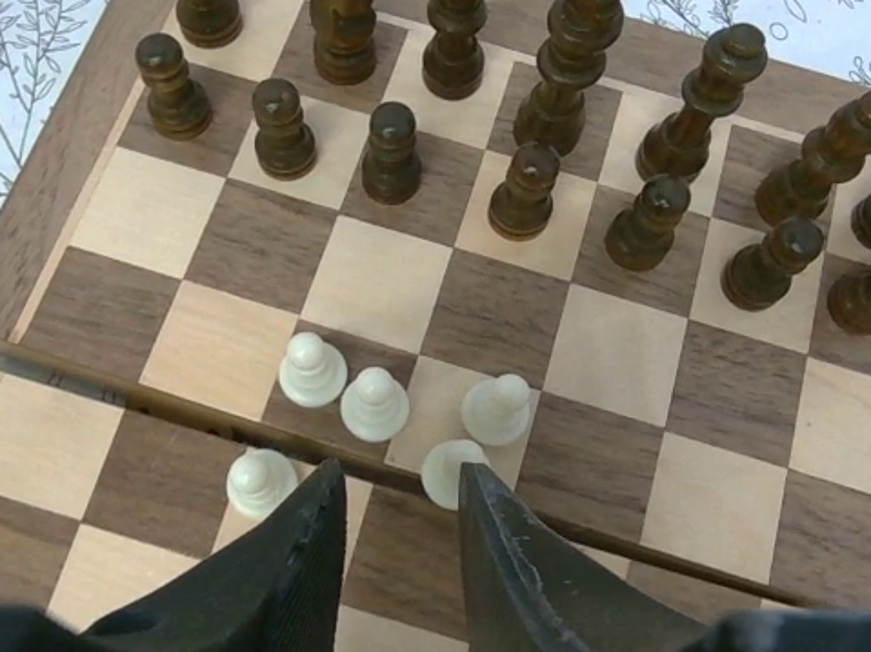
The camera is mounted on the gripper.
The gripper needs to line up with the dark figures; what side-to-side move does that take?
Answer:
right 27 millimeters
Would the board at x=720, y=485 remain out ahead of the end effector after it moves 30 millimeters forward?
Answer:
nope
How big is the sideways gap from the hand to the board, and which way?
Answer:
right 74 millimeters
